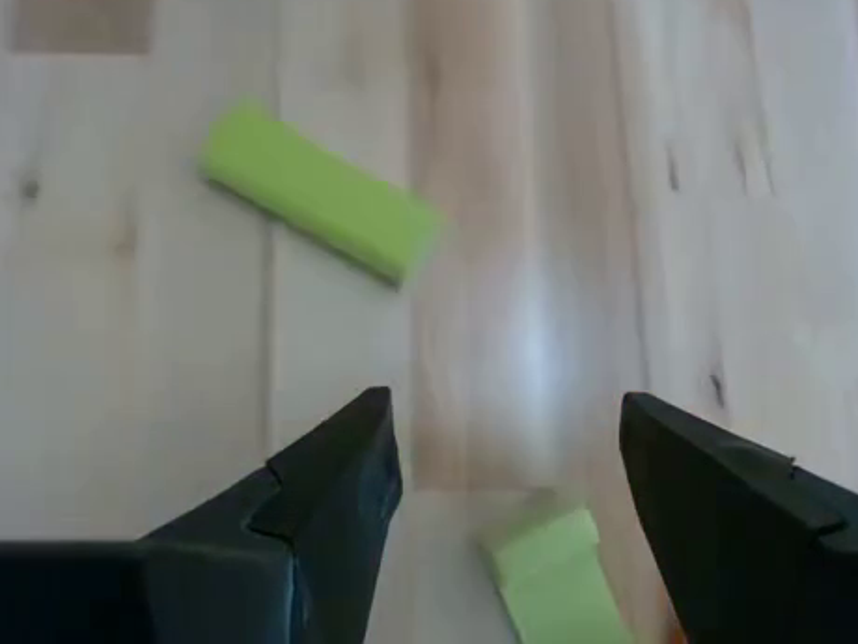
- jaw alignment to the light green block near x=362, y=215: 0.04 m to the left / 0.02 m up
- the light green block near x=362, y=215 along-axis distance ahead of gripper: 0.09 m
